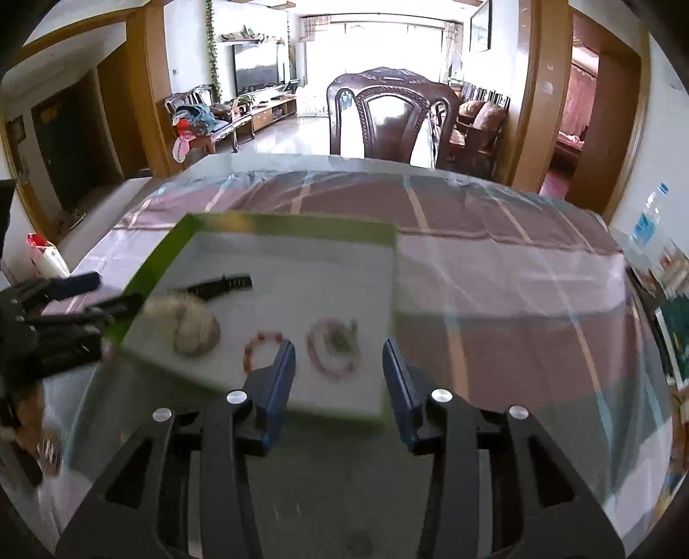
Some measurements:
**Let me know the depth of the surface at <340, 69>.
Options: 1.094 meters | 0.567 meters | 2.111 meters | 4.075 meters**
4.075 meters

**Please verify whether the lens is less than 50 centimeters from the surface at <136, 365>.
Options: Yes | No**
Yes

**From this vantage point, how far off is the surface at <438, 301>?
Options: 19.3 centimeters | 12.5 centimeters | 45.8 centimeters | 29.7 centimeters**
29.7 centimeters

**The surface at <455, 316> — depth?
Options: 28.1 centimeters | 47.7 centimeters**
28.1 centimeters

